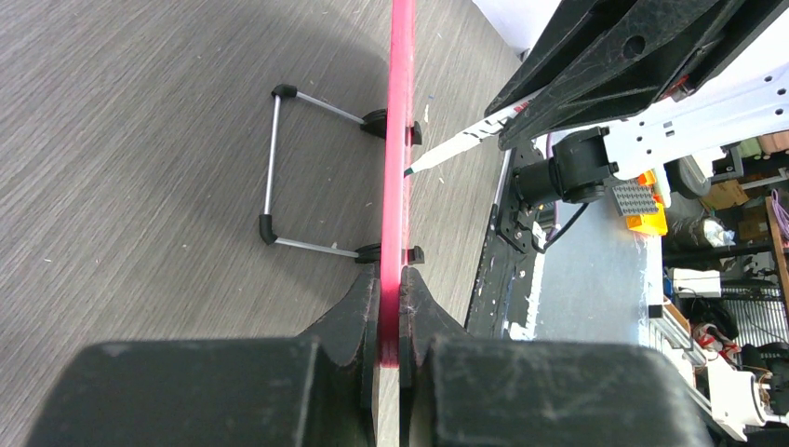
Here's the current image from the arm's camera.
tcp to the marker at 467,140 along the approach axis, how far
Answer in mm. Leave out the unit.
90
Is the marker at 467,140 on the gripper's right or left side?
right
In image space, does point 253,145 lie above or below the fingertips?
above
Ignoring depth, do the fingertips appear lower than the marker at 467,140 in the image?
yes
